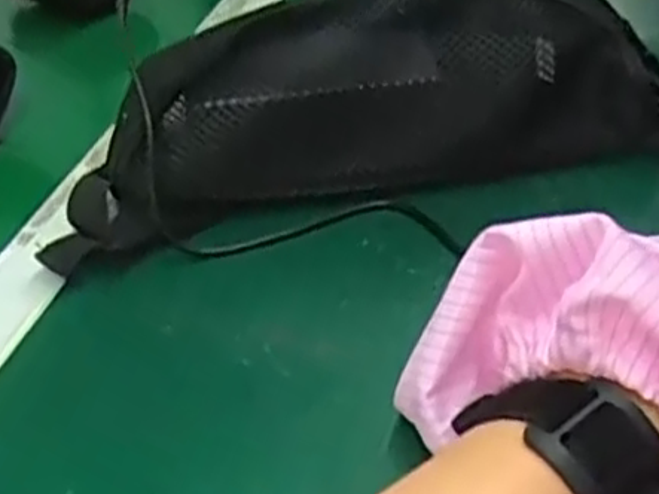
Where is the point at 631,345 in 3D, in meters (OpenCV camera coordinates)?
(0.095, 0.031, 0.290)

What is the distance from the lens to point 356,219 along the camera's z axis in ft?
1.544

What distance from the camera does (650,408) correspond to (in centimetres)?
28.7

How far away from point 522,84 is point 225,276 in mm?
175

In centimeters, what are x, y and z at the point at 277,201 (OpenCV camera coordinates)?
(-2.6, -2.3, 47.4)

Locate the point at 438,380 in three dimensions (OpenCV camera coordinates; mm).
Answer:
(38, 47, 329)

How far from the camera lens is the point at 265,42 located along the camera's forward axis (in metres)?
0.446

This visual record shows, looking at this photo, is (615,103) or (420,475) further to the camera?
(615,103)

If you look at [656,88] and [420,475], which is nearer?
[420,475]

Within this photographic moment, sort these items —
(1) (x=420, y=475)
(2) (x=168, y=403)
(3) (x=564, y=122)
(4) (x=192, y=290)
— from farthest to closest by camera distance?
(3) (x=564, y=122)
(4) (x=192, y=290)
(2) (x=168, y=403)
(1) (x=420, y=475)

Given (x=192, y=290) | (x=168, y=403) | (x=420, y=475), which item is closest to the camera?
(x=420, y=475)

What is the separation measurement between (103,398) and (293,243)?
0.120 meters

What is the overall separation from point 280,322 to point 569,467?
0.175 meters

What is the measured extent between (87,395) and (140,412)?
2.5 cm

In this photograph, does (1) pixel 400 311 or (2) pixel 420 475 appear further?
(1) pixel 400 311

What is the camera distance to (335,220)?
0.473m

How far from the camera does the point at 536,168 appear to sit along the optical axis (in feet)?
1.577

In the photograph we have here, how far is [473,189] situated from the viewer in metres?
0.476

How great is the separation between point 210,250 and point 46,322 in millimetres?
80

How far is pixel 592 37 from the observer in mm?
462

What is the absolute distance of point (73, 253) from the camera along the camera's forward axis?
448mm

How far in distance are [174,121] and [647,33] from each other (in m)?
0.415

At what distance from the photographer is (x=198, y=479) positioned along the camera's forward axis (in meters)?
0.355
